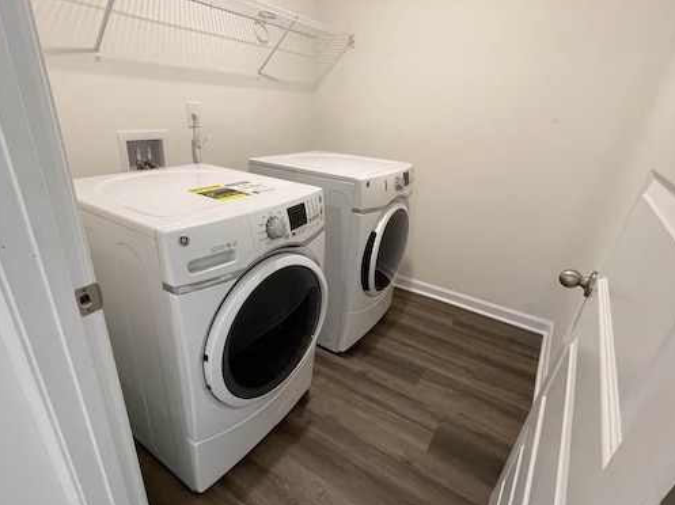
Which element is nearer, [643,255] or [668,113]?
[643,255]

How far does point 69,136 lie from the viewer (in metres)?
1.17

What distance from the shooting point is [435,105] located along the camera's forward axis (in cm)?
209

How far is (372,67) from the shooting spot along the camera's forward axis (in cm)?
219

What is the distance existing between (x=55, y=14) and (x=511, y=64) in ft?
6.44

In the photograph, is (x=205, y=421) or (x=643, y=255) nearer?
(x=643, y=255)

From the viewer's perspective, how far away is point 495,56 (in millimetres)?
1888

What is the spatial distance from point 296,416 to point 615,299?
1.20 meters

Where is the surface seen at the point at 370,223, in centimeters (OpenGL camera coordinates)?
(13, 12, -153)

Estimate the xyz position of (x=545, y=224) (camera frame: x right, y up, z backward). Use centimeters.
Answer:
(113, 15, -199)

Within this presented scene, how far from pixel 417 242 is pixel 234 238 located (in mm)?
1780

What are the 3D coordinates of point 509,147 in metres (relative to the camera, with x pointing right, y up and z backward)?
(0.92, 0.57, -1.97)

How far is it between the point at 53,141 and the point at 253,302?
59 centimetres

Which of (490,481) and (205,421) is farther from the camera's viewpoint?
(490,481)

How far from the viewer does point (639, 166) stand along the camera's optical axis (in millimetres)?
1379

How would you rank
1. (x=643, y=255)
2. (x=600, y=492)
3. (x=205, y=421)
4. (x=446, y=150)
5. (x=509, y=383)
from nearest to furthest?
1. (x=600, y=492)
2. (x=643, y=255)
3. (x=205, y=421)
4. (x=509, y=383)
5. (x=446, y=150)

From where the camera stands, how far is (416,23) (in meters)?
2.01

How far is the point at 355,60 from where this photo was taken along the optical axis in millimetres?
2236

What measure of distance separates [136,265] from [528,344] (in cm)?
209

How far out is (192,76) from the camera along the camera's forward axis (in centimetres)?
156

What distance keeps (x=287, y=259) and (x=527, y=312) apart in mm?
1803

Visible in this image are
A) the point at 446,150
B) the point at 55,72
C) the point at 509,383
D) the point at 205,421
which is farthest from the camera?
the point at 446,150

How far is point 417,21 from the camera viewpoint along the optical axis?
2.00 metres
